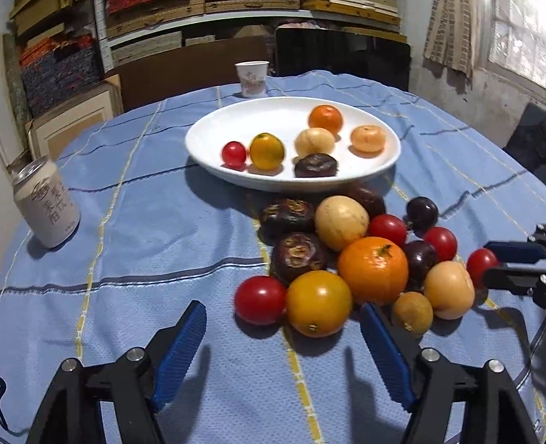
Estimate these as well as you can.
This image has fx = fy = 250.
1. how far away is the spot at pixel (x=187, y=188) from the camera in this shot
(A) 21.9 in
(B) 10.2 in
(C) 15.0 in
B
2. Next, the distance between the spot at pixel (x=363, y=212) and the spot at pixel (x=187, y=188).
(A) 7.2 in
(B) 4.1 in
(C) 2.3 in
A
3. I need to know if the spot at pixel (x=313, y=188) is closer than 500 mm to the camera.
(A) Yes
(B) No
A
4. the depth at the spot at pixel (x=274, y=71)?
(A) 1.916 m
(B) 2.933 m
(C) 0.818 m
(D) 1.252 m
D
